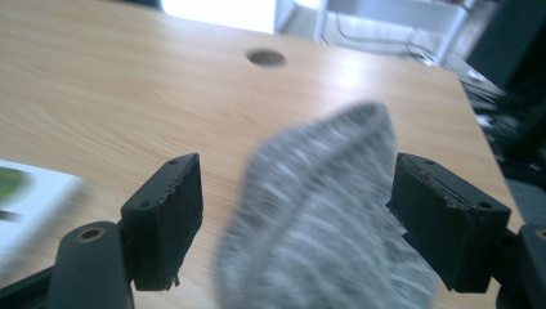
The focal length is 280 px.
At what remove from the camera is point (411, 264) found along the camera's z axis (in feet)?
0.542

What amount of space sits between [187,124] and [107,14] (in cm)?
29.1

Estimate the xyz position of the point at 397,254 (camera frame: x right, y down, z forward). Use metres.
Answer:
(0.076, 0.060, 0.169)

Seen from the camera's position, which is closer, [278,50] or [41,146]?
[41,146]

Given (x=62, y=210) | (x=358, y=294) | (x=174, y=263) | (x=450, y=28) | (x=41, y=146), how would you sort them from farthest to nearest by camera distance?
(x=450, y=28)
(x=41, y=146)
(x=62, y=210)
(x=358, y=294)
(x=174, y=263)

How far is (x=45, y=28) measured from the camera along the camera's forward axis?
0.355 metres

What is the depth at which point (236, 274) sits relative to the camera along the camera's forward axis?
15.4cm

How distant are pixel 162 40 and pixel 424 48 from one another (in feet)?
5.873

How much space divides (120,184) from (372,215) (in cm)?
17.4

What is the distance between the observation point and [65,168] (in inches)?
7.91

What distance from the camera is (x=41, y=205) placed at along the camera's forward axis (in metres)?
0.160

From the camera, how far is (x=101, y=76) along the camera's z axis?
289mm

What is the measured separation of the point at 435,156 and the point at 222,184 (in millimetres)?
189

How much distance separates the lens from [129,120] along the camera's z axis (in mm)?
244

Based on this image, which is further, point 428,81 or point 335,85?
point 428,81

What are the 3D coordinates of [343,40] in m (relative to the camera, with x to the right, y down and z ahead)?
(0.456, -0.732, 1.779)

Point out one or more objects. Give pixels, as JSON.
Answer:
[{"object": "grey knitted cloth", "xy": [329, 218]}]

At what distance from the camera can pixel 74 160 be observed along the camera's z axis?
20.7cm
